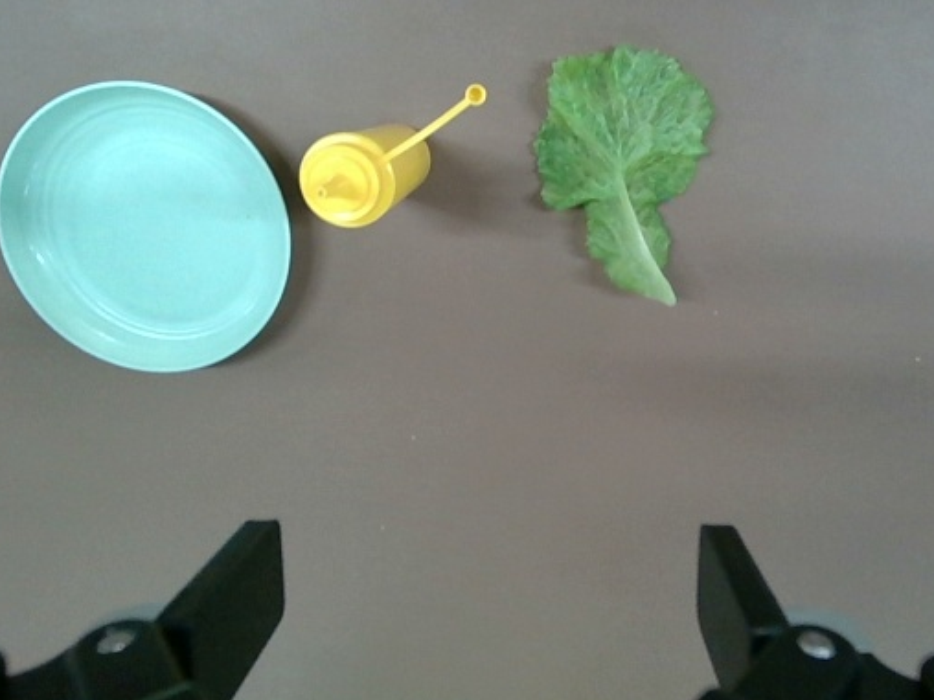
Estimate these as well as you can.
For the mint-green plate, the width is 0.200 metres.
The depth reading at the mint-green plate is 0.491 metres.
